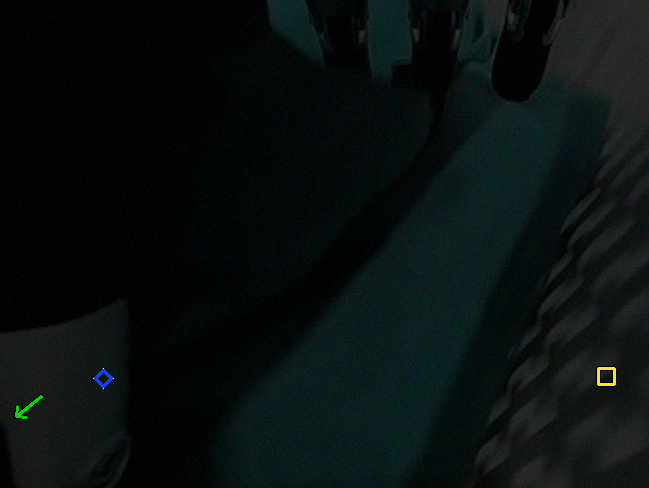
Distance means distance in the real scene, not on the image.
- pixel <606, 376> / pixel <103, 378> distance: 9.5 centimeters
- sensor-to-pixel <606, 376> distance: 11.5 centimeters
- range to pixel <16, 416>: 10.1 centimeters
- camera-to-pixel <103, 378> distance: 10.4 centimeters
